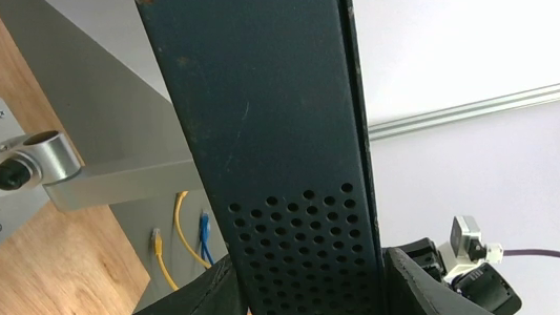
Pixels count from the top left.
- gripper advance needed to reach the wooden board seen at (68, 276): 12 cm.
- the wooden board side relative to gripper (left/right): Left.
